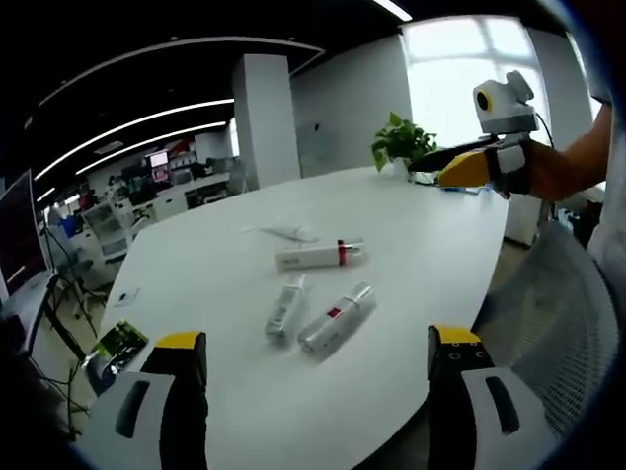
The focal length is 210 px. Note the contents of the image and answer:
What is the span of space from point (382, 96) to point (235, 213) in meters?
2.483

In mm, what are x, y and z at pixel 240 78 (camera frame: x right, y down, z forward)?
(-1056, -2248, 2264)

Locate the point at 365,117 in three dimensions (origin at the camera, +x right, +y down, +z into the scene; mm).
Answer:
(711, -1592, 2473)

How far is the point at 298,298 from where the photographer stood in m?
0.276

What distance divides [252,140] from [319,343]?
9.317ft

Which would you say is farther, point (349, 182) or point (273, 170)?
point (273, 170)

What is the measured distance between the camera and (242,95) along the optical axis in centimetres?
236.1

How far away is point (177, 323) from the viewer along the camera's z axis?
26.2 centimetres

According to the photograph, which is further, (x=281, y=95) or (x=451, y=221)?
(x=281, y=95)

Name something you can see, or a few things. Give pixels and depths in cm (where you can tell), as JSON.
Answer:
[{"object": "green potted plant", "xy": [403, 141], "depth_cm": 93.6}, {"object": "red band", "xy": [342, 253]}, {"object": "small white tube", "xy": [286, 230], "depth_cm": 55.5}, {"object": "smaller silver-grey tube", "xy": [286, 310], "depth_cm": 24.8}, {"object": "white oval table", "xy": [431, 245], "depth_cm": 39.9}, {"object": "red label", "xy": [334, 312], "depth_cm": 23.8}]

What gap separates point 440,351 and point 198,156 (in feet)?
21.326

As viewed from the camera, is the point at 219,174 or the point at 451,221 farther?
the point at 219,174

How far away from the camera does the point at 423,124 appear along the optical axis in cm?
192.1

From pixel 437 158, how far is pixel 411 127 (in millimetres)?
932

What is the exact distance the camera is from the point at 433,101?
1.685m

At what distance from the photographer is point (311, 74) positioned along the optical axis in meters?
2.854

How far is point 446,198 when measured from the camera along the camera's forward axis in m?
0.691

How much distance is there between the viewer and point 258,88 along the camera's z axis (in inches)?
91.10
